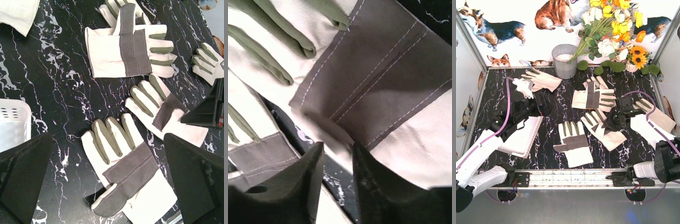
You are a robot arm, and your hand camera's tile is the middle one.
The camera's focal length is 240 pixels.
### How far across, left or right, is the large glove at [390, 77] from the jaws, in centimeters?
Right: 3.3 cm.

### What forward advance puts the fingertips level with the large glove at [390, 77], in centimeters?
3.5 cm.

